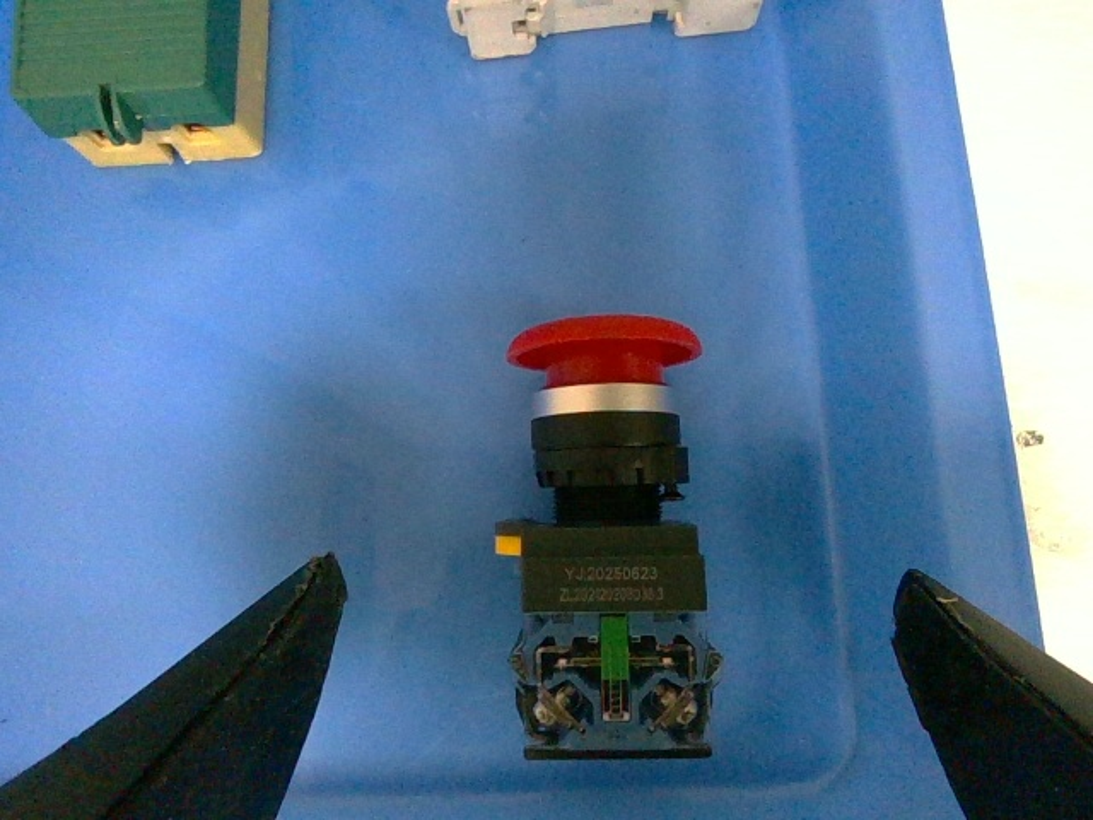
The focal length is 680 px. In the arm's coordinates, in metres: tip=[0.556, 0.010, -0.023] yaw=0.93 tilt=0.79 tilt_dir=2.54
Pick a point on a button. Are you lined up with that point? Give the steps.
Button: pixel (602, 566)
Where the gripper would land if lowered vertically: (600, 569)
Offset right in the picture ≈ 0.000 m
Offset up in the picture ≈ 0.001 m
Picture right, in the arm's axes = (cos(yaw), sin(yaw)) = (cos(0.93), sin(0.93)) = (0.598, 0.802)
Picture up, in the arm's axes = (-sin(yaw), cos(yaw)) = (-0.802, 0.598)
Move = offset right · picture right + offset up · picture up = 0.000 · (0.598, 0.802) + 0.001 · (-0.802, 0.598) = (-0.001, 0.001) m
New position = tip + move = (0.556, 0.010) + (-0.001, 0.001) = (0.555, 0.011) m
Length of the move = √((-0.001)² + 0.001²) = 0.001 m
Lined up (within 0.02 m)? 0.001 < 0.02, so yes
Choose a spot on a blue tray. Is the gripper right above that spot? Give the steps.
Blue tray: pixel (344, 429)
Where the gripper would land if lowered vertically: (600, 569)
Offset right in the picture ≈ -0.057 m
Offset up in the picture ≈ 0.033 m
Picture right, in the arm's axes = (cos(yaw), sin(yaw)) = (cos(0.93), sin(0.93)) = (0.598, 0.802)
Picture up, in the arm's axes = (-sin(yaw), cos(yaw)) = (-0.802, 0.598)
Move = offset right · picture right + offset up · picture up = -0.057 · (0.598, 0.802) + 0.033 · (-0.802, 0.598) = (-0.061, -0.026) m
New position = tip + move = (0.556, 0.010) + (-0.061, -0.026) = (0.495, -0.016) m
Length of the move = √((-0.061)² + (-0.026)²) = 0.066 m
Lined up (within 0.02 m)? 0.066 ≥ 0.02, so no
